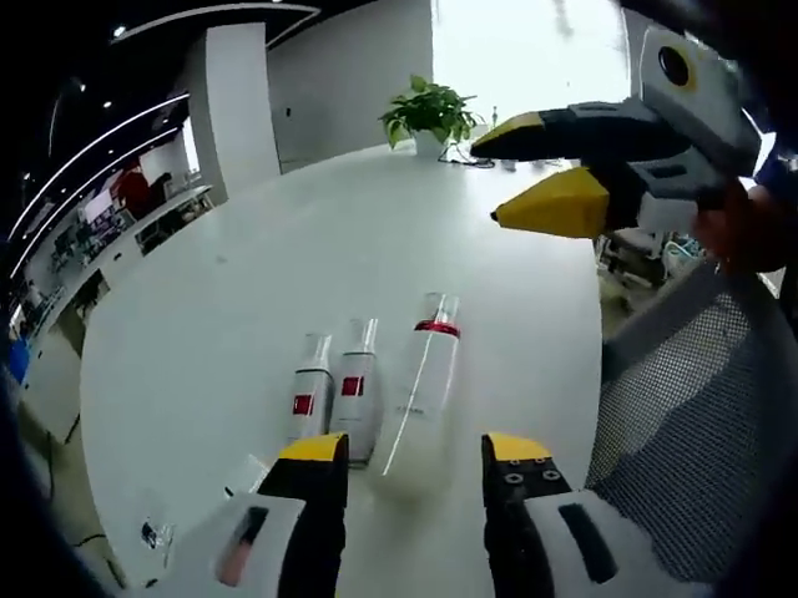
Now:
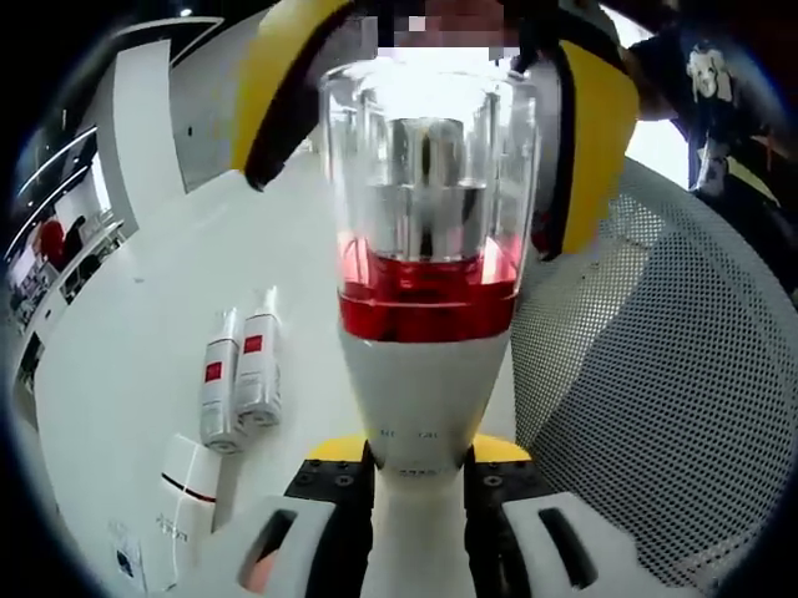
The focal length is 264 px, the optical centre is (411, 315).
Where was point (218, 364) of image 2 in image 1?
[309, 397]
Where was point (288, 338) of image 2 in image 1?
[386, 377]
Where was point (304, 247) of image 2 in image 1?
[410, 270]
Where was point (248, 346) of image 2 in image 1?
[347, 388]
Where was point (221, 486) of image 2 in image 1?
hidden
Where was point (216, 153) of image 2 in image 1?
[317, 139]
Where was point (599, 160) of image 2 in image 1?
moved
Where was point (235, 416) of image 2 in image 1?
hidden
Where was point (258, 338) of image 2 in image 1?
[359, 380]
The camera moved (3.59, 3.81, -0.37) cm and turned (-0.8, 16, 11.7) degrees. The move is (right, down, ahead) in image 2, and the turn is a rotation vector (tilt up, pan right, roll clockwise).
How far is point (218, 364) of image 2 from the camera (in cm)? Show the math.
Match in image 1: (309, 397)
Lens distortion: too large to triangulate
Estimated depth ≈ 14.8 cm
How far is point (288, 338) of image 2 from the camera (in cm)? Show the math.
Match in image 1: (386, 377)
Lens distortion: too large to triangulate
Estimated depth ≈ 20.4 cm
